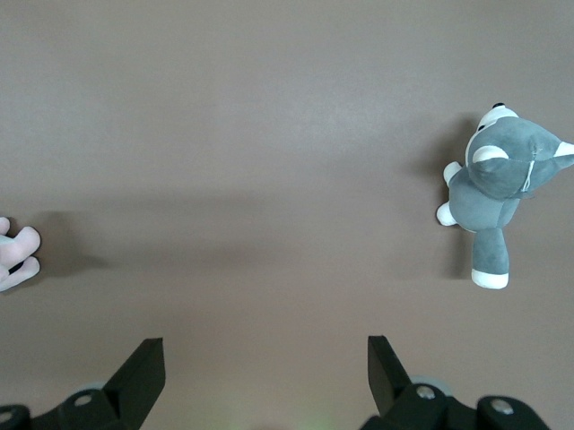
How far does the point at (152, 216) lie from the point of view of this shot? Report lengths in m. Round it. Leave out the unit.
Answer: 0.61
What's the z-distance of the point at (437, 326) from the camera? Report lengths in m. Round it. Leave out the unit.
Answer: 0.66
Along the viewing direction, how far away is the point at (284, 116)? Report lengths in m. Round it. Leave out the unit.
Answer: 0.58
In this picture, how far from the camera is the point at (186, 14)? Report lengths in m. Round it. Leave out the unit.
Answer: 0.55
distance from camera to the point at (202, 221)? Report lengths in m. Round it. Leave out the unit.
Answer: 0.61
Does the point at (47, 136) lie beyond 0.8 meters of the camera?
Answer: no
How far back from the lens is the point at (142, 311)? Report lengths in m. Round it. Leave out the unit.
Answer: 0.64
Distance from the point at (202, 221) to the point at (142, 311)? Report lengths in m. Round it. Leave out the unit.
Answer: 0.21
